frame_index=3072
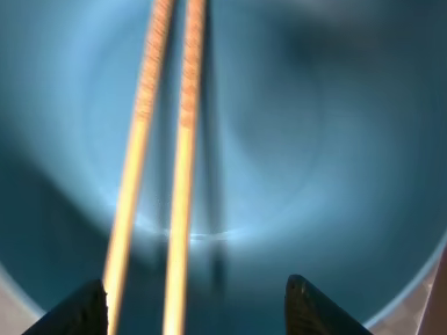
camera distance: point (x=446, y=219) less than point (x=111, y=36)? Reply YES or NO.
YES
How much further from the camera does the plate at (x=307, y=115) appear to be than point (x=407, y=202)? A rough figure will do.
27 millimetres
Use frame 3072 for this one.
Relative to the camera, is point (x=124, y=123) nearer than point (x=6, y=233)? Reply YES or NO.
NO
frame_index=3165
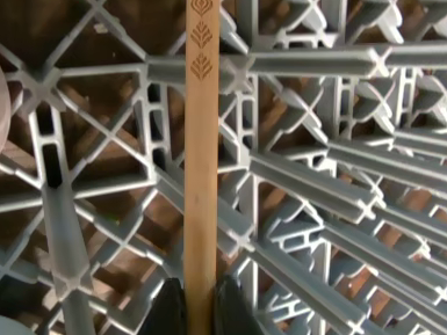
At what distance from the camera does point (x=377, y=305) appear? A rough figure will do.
309 millimetres
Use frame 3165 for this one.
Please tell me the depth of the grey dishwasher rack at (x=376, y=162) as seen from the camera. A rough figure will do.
202 millimetres
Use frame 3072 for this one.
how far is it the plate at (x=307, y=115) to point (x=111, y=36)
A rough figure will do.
100 millimetres
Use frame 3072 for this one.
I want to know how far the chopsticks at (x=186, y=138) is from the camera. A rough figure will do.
157 millimetres
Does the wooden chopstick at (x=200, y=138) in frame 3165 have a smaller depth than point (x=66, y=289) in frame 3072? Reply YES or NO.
YES
